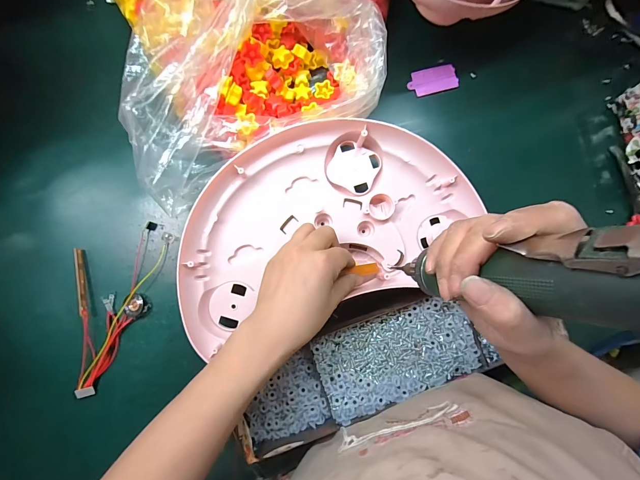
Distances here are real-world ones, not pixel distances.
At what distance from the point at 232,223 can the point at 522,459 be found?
0.31 m

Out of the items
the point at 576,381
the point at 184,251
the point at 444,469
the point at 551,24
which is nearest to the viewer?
the point at 444,469

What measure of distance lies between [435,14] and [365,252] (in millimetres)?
283

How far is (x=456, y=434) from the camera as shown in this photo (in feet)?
0.68

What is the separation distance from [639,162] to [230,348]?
0.57m

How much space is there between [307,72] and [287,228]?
0.697 ft

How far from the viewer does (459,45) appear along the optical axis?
0.53 metres

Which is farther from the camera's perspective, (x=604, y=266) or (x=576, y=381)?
(x=576, y=381)

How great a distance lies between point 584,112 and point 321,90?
15.92 inches

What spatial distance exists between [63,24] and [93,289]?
13.41 inches

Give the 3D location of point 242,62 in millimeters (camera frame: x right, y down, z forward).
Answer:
(-91, -207, 359)

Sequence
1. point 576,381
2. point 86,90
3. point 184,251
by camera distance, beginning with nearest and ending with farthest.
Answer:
point 576,381
point 184,251
point 86,90

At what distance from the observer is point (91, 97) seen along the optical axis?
15.59 inches

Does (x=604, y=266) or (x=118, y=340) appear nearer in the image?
(x=604, y=266)

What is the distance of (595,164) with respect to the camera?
446mm

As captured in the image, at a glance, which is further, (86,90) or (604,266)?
(86,90)

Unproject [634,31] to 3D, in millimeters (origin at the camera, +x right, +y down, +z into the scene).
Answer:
(442, -293, 433)

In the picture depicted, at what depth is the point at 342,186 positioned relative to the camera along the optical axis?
1.182 ft

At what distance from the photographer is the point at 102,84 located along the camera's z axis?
40.3cm

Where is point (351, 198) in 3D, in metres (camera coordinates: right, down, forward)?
(0.037, -0.048, 0.358)

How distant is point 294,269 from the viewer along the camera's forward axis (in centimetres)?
26.9

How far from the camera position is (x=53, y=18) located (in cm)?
38.6

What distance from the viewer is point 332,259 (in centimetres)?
27.4
